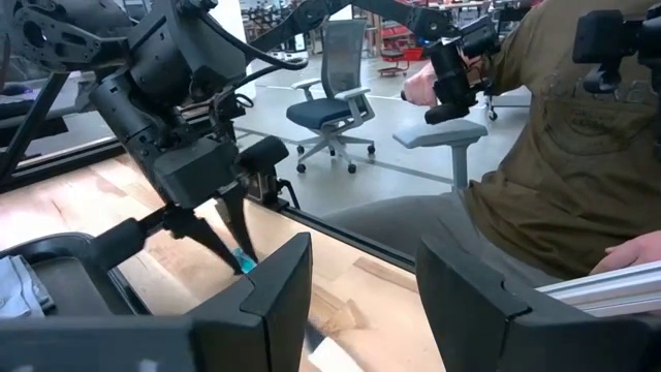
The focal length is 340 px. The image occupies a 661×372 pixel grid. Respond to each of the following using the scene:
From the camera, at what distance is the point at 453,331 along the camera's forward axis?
0.079m

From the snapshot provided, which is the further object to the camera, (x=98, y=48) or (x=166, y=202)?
(x=166, y=202)

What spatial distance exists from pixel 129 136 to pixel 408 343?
0.279 meters

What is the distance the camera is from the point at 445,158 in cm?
251.7

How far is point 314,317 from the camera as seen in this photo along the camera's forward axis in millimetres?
272

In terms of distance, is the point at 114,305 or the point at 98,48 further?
the point at 114,305

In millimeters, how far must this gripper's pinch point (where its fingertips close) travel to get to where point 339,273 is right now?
212

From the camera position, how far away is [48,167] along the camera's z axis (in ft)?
2.045

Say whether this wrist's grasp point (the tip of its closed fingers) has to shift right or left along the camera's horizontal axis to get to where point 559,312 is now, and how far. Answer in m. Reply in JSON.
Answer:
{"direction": "right", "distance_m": 0.030}

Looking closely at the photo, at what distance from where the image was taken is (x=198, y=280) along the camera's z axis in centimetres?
34.2

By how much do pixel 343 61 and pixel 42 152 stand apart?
217.0cm

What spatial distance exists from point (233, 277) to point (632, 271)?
0.320 m

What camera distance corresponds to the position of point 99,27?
0.903ft

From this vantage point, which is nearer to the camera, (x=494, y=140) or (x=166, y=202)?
(x=166, y=202)

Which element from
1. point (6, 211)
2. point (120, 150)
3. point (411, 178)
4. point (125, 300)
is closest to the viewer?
point (125, 300)

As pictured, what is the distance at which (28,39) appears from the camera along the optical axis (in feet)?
0.805

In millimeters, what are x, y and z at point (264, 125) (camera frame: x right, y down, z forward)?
(-722, -669, 3524)

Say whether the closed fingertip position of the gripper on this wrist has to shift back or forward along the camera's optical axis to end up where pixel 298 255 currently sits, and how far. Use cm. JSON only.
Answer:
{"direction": "back", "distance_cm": 2.2}

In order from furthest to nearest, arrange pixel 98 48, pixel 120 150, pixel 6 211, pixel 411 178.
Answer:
pixel 411 178 > pixel 120 150 > pixel 6 211 > pixel 98 48

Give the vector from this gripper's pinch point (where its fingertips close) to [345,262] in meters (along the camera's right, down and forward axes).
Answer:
(0.001, 0.053, 0.216)

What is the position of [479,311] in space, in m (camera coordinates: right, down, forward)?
(0.030, 0.025, 0.068)

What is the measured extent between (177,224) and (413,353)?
235mm

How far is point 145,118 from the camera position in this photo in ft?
0.911

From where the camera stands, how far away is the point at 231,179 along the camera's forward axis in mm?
295

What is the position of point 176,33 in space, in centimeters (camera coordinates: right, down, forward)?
(-11.6, -11.4, 24.4)

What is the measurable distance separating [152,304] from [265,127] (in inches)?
129.90

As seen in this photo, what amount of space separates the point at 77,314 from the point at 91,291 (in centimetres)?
2.9
